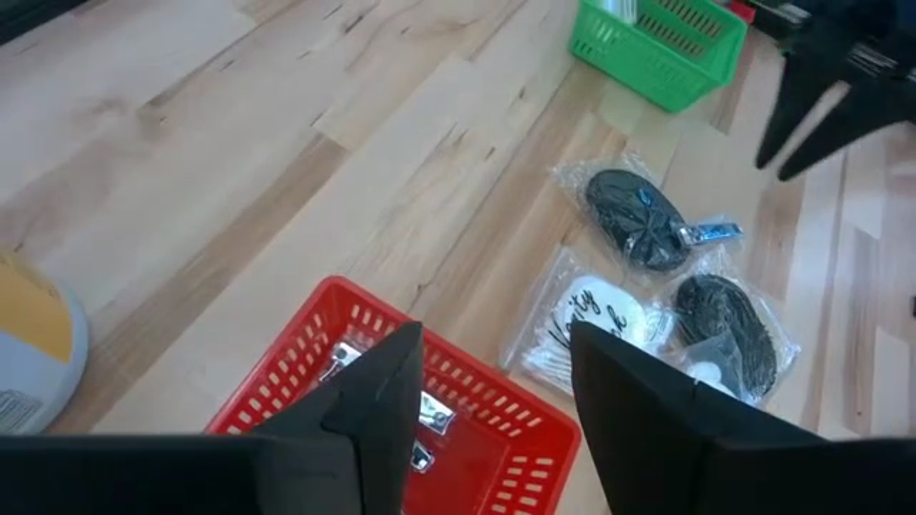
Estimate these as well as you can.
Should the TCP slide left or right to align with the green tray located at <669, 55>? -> right
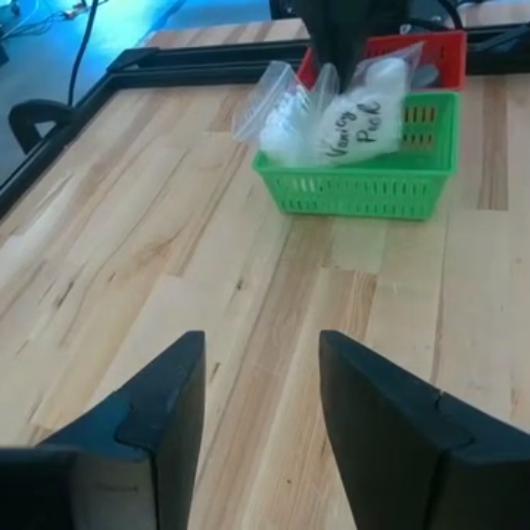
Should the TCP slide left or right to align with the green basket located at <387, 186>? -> right
